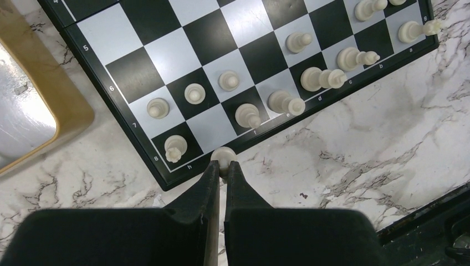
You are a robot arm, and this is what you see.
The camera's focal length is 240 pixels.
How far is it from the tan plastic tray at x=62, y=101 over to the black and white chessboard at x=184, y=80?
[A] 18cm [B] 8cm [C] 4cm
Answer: [B] 8cm
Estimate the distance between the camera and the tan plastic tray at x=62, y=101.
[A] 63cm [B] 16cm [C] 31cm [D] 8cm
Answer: [B] 16cm
